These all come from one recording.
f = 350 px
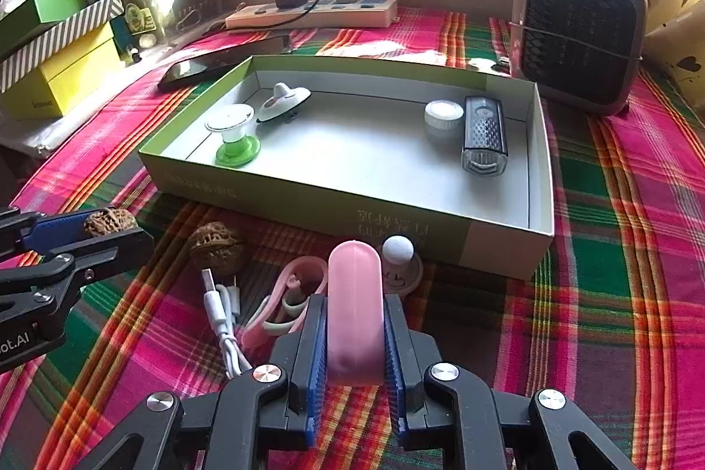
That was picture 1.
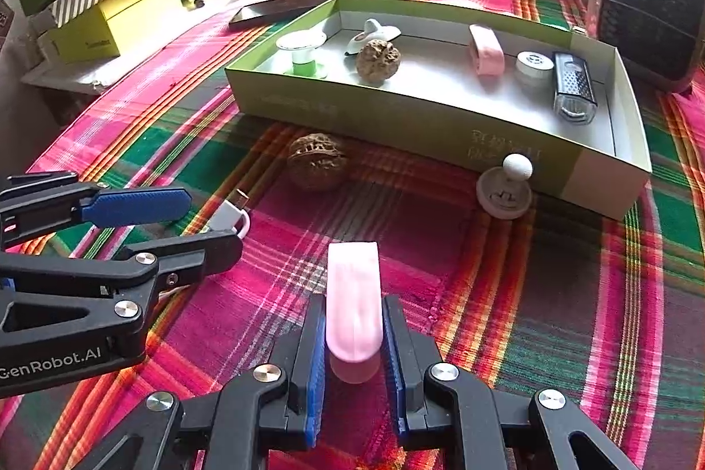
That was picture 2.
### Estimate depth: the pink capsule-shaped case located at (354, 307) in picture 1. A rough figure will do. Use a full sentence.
The z-distance from the camera to the pink capsule-shaped case located at (354, 307) in picture 1 is 107 millimetres.

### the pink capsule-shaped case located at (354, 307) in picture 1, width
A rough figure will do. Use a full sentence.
In reality, the pink capsule-shaped case located at (354, 307) in picture 1 is 17 millimetres wide.

